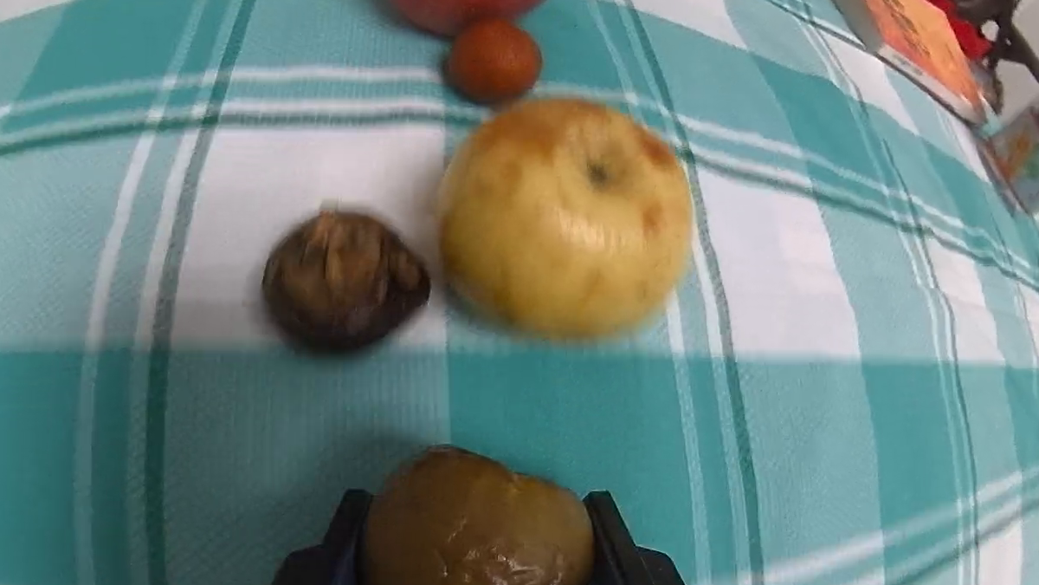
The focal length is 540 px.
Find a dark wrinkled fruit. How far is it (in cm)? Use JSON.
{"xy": [343, 278], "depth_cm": 11.8}
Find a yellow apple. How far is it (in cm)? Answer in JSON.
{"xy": [563, 219], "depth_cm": 10.7}
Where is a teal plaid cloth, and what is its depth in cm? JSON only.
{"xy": [48, 451], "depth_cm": 11.2}
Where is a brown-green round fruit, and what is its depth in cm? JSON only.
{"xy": [476, 564], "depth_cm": 8.2}
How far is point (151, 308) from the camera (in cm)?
12.9
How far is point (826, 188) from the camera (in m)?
0.203
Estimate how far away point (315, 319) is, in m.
0.120
